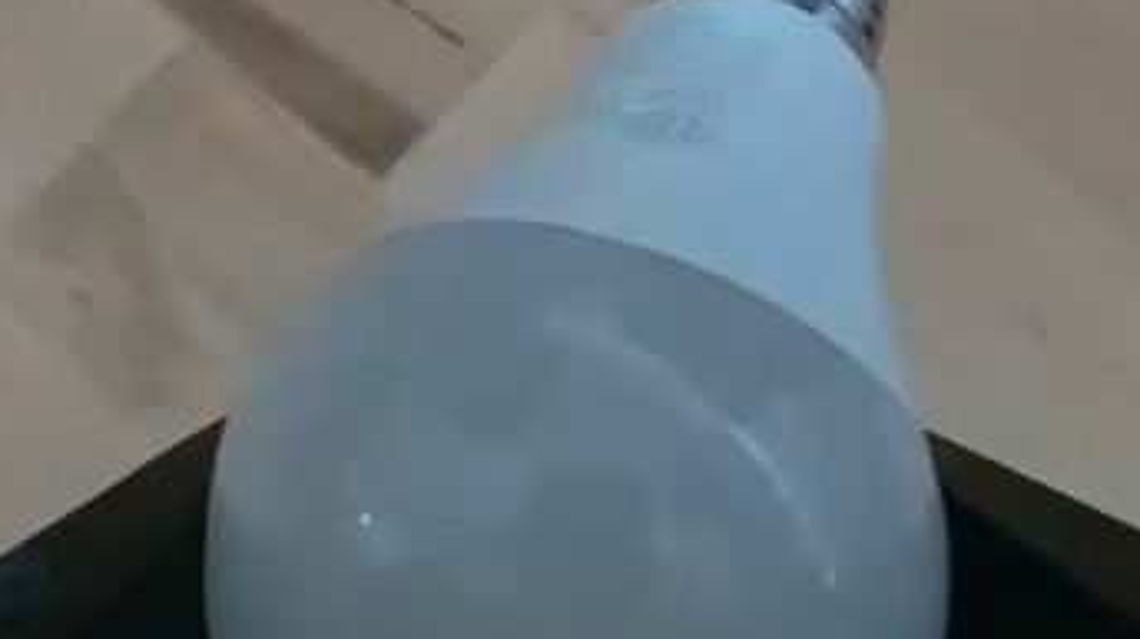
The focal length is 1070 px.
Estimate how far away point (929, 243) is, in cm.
13.4
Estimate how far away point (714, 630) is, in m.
0.070
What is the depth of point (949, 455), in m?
0.093
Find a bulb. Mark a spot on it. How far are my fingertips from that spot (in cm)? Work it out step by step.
Where the fingertips would meet: at (573, 448), depth ≈ 10.9 cm
Bulb: at (578, 561), depth ≈ 7.1 cm
Forward = object depth - fingertip depth = 7.1 - 10.9 = -3.8 cm
Right of the fingertips ≈ -0.3 cm
Down from the fingertips ≈ 0.1 cm
Straight-line distance = sqrt(forward^2 + right^2 + down^2) = sqrt((-3.8)^2 + (-0.3)^2 + 0.1^2) = 3.8 cm
